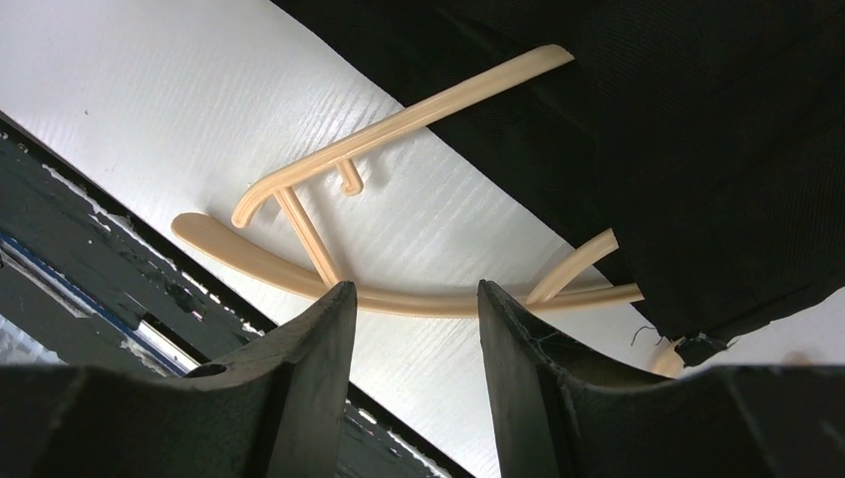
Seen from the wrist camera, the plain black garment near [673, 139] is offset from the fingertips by 8.6 centimeters right.
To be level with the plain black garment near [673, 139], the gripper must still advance 3.5 centimeters.
